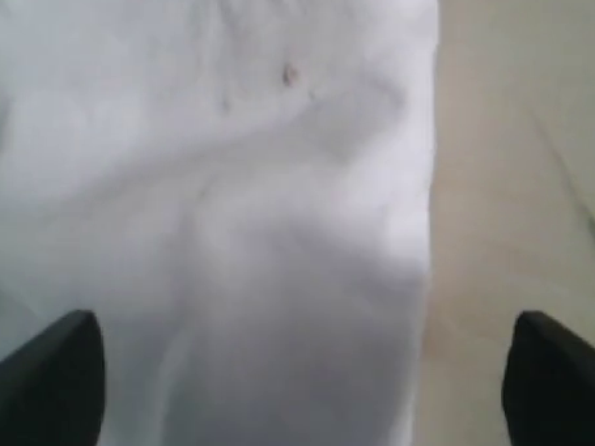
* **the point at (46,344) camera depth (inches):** 4.0
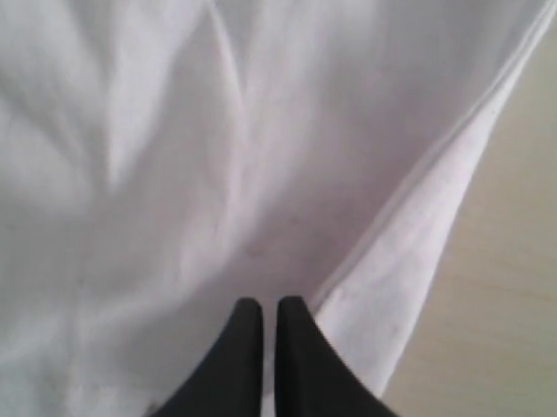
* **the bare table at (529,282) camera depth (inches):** 5.9
